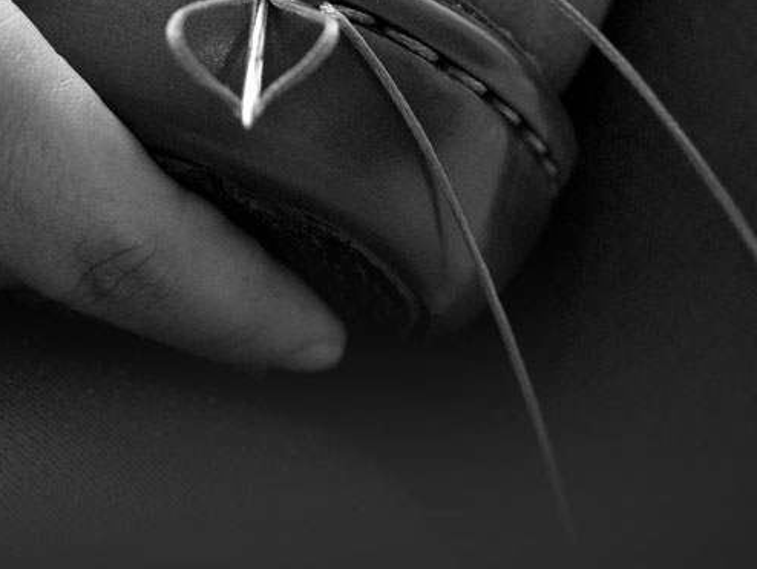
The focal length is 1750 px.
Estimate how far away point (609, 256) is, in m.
0.270
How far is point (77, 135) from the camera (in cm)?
22.5
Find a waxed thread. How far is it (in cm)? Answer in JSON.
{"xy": [478, 266], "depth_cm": 23.1}
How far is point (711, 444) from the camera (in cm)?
25.4
